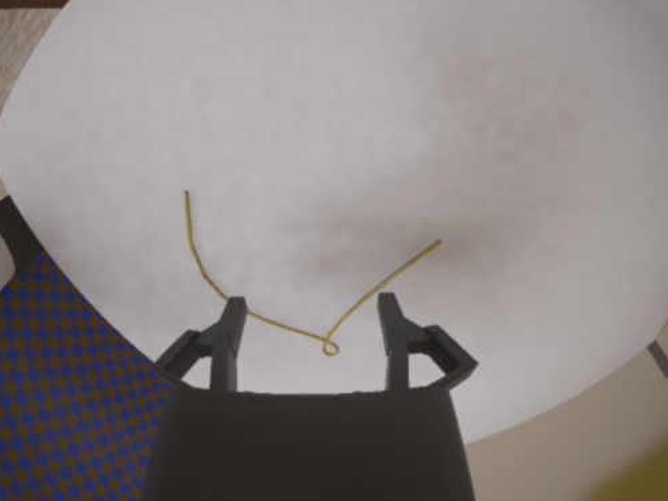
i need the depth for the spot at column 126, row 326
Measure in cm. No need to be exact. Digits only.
24

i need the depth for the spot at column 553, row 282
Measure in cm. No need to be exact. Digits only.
22

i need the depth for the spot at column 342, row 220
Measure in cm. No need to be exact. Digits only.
18

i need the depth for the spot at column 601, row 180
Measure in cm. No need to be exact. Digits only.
16

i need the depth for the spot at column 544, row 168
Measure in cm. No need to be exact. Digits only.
15

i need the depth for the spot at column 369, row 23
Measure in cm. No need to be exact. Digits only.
11

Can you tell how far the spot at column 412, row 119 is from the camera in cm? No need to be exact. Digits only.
14

